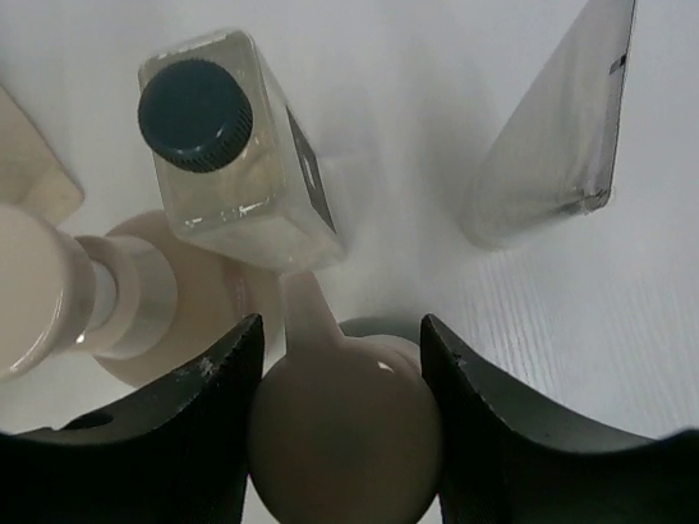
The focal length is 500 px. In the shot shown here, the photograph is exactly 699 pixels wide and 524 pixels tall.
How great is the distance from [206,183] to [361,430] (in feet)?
0.342

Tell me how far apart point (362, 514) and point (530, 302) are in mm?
240

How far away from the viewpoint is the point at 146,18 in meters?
0.363

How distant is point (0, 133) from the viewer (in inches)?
13.84

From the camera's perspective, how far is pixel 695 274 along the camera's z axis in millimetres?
302

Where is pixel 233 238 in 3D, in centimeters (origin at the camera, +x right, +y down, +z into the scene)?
(-4.3, -0.9, 18.6)

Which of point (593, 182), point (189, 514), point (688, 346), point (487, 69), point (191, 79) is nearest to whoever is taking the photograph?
point (189, 514)

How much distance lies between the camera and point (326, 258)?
296mm

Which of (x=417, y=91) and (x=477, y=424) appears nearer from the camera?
(x=477, y=424)

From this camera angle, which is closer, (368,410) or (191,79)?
(368,410)

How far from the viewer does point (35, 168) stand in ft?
1.138

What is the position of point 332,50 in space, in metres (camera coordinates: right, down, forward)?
(-0.011, -0.146, 0.344)

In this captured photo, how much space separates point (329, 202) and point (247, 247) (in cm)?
13.6

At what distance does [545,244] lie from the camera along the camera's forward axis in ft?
1.029

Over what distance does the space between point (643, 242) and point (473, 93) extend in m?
0.143

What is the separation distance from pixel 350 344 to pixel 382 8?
1.003 ft

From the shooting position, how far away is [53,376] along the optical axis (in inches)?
13.46

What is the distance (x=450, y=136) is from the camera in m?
0.328

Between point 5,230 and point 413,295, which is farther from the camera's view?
point 413,295

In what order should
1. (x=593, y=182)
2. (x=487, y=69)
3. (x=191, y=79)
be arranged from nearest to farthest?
(x=593, y=182) < (x=191, y=79) < (x=487, y=69)

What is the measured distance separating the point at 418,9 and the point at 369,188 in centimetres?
13.0

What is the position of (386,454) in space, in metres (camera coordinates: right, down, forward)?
(0.007, 0.038, 0.100)

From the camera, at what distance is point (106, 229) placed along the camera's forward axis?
13.74 inches
